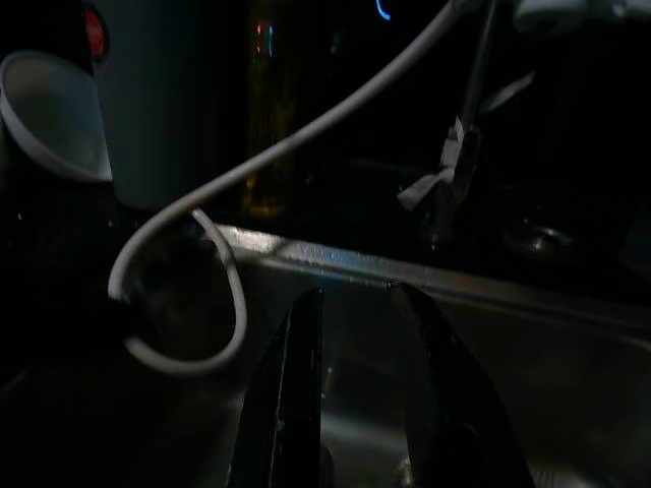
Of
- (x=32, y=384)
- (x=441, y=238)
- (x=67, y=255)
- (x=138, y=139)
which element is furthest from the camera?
(x=441, y=238)

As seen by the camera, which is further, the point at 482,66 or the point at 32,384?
the point at 482,66

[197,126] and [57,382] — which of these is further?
[197,126]

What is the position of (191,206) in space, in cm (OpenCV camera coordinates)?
(-11.8, -3.0, 33.9)

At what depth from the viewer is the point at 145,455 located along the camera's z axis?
14.98 inches

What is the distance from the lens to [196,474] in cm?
39.5

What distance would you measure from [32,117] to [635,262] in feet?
2.093

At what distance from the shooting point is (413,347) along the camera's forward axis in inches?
3.43

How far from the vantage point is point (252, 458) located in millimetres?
61

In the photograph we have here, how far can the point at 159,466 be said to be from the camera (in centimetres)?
38.4

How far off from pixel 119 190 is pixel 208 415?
0.256 metres

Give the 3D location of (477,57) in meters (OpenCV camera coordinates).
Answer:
(0.126, -0.160, 0.350)

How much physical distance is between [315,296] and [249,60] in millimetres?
336

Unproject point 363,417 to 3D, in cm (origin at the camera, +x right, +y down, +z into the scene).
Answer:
(3.5, 19.5, 45.0)

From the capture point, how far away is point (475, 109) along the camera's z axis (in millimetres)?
368

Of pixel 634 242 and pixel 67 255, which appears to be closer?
pixel 67 255

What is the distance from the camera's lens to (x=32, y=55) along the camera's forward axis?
16.31 inches

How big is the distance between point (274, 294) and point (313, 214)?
10.2 centimetres

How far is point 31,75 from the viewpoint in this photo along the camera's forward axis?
0.415 m

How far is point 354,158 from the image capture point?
476 mm

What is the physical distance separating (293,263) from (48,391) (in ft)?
0.716

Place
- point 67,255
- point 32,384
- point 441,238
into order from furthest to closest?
point 441,238
point 67,255
point 32,384

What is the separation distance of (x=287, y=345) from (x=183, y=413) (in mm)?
405
